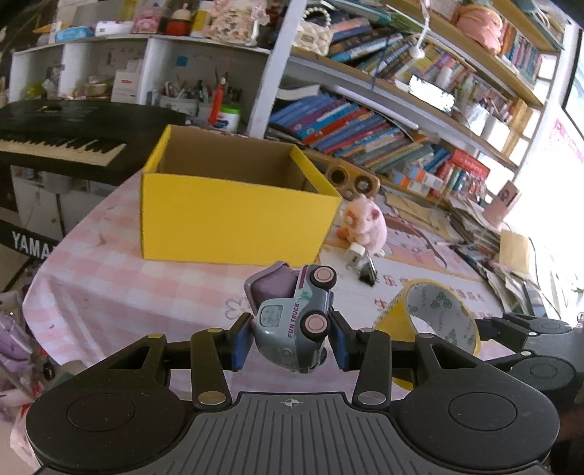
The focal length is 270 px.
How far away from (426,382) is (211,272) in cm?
29.9

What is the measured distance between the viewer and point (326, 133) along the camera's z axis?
78.1 centimetres

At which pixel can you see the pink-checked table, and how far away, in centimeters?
[109, 277], 26.3 centimeters

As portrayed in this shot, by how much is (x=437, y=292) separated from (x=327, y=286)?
0.130m

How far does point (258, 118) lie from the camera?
676 millimetres

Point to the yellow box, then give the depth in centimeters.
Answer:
(233, 220), 30.5 centimeters

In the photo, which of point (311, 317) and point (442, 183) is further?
point (442, 183)

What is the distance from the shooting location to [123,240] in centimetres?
31.5

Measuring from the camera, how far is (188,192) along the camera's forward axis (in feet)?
0.873

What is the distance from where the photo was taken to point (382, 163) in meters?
0.838

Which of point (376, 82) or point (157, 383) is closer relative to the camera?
point (157, 383)

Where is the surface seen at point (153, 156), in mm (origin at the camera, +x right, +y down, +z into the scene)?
(-162, -110, 273)

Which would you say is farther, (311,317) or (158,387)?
(311,317)

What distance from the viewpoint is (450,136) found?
2.882ft

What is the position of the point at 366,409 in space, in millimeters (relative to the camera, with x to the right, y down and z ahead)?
(18, 38, 57)

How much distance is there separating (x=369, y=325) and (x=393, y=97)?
733mm

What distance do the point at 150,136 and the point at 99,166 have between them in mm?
167

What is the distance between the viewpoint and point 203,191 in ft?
0.888

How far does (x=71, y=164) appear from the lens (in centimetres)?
41.9

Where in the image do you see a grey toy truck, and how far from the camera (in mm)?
[293, 322], 124 mm
